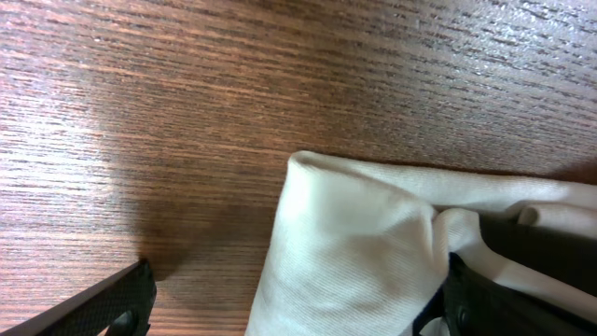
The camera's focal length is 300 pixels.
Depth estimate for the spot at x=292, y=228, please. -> Roughly 8.2 centimetres.
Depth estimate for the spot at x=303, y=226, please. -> Roughly 8.1 centimetres.
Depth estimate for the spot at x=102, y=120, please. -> Roughly 6.6 centimetres.
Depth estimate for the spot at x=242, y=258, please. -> Roughly 10.0 centimetres.
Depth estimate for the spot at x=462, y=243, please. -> Roughly 8.9 centimetres.
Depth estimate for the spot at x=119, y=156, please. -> Roughly 7.2 centimetres.
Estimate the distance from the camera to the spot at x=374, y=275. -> Approximately 8.0 centimetres.
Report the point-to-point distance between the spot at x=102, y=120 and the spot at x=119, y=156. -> My estimate is 1.0 centimetres.
